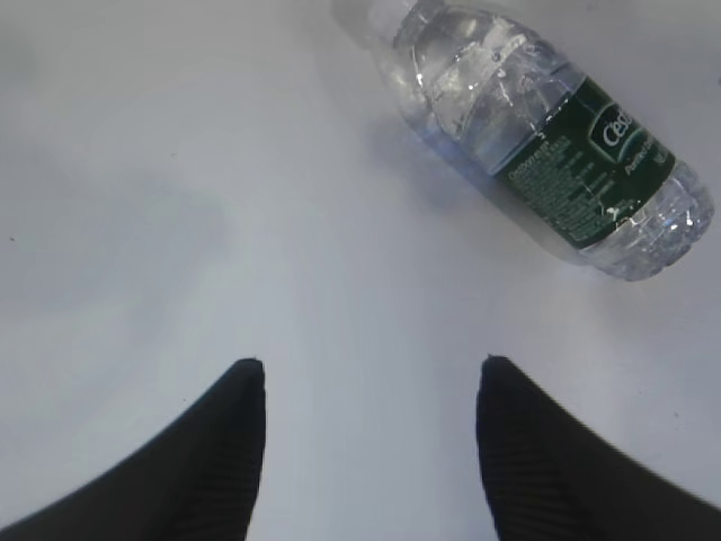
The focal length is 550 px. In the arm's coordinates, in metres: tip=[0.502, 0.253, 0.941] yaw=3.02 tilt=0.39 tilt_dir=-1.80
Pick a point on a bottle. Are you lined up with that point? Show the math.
Bottle: at (474, 78)
Spot straight below the gripper: (351, 320)
Offset right in the image ≈ 0.052 m
Offset up in the image ≈ 0.111 m
Image right, in the arm's axes = (cos(yaw), sin(yaw)) = (cos(3.02), sin(3.02)) = (-0.993, 0.121)
Image up, in the arm's axes = (-sin(yaw), cos(yaw)) = (-0.121, -0.993)
Move = offset right × image right + offset up × image up = 0.052 × (-0.993, 0.121) + 0.111 × (-0.121, -0.993) = (-0.065, -0.104) m
New position = tip + move = (0.502, 0.253) + (-0.065, -0.104) = (0.437, 0.149) m
Length of the move = √((-0.065)² + (-0.104)²) = 0.123 m
Lined up (within 0.02 m)? 0.123 ≥ 0.02, so no
